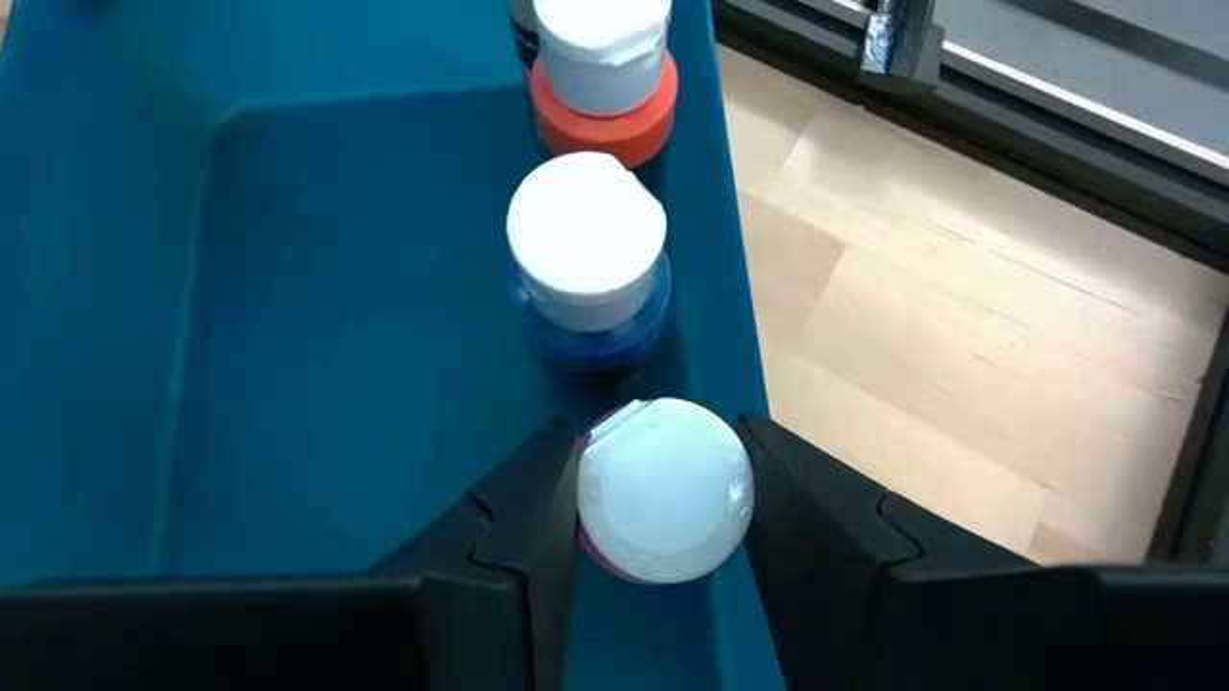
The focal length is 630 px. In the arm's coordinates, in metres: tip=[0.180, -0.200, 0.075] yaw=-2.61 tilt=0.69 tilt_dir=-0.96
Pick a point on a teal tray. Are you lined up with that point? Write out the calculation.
Teal tray: at (287, 346)
Going straight down, the gripper lands at: (671, 446)
Gap right in the picture ~ -0.124 m
Gap up in the picture ~ 0.047 m
Picture right, in the arm's axes = (cos(yaw), sin(yaw)) = (cos(-2.61), sin(-2.61)) = (-0.862, -0.507)
Picture up, in the arm's axes = (-sin(yaw), cos(yaw)) = (0.507, -0.862)
Move = gap right * picture right + gap up * picture up = -0.124 * (-0.862, -0.507) + 0.047 * (0.507, -0.862) = (0.131, 0.022) m
New position = tip + move = (0.180, -0.200) + (0.131, 0.022) = (0.311, -0.178) m
Distance to move = sqrt(0.131**2 + 0.022**2) = 0.133 m
Lined up (within 0.02 m)? 0.133 >= 0.02, so no
